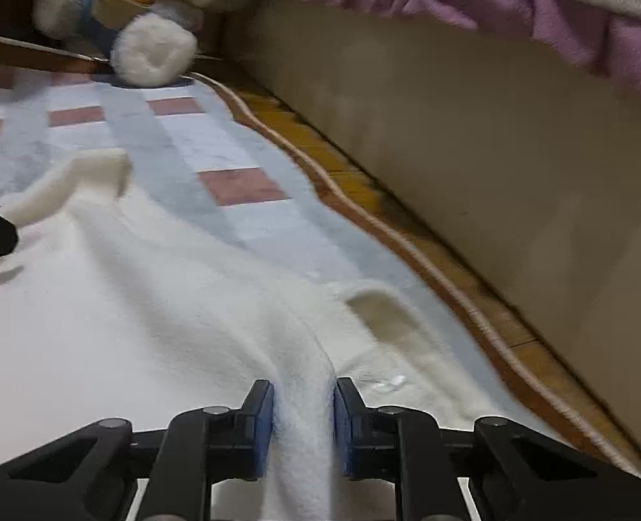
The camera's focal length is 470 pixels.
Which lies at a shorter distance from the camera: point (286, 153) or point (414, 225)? Point (414, 225).
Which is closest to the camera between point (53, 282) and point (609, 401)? The nearer one is point (53, 282).
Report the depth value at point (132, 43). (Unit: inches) I'd say 23.6 in.
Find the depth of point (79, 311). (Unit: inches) I'd estimate 7.7 in.
